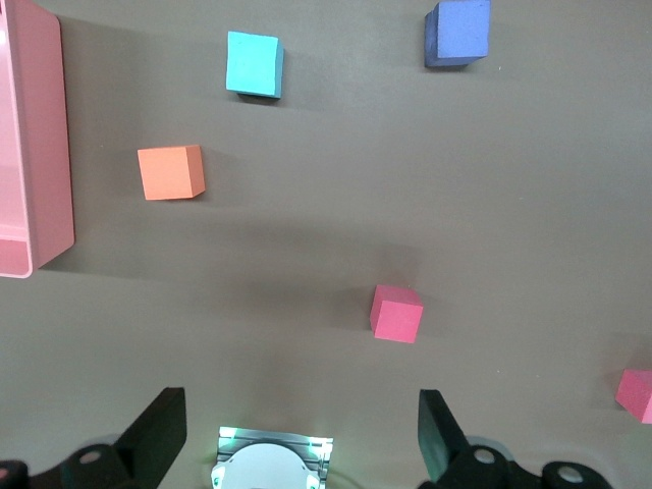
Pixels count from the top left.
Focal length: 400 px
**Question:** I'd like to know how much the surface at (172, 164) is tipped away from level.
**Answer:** Approximately 5 deg.

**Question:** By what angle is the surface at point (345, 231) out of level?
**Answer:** Approximately 0 deg.

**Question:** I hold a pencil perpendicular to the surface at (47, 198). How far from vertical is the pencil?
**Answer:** Approximately 85 deg.

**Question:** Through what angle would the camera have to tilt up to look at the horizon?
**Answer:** Approximately 74 deg.

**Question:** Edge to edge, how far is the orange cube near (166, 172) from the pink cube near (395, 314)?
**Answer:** Approximately 27.4cm.

